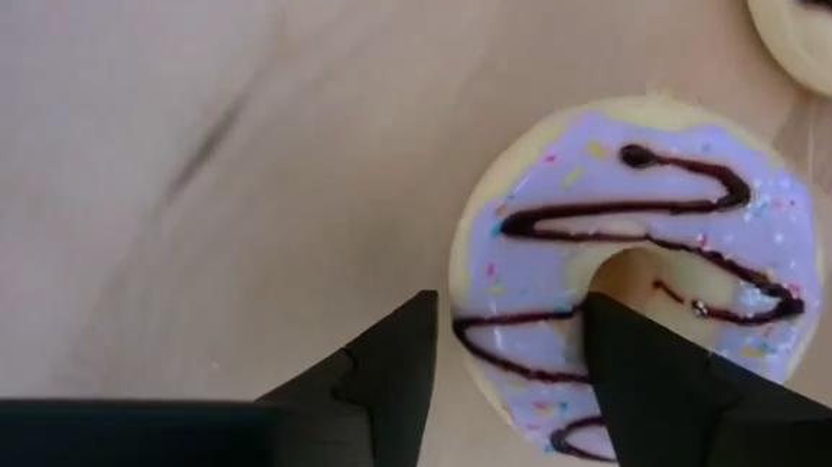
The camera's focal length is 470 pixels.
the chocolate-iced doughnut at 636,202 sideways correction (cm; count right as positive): 2.2
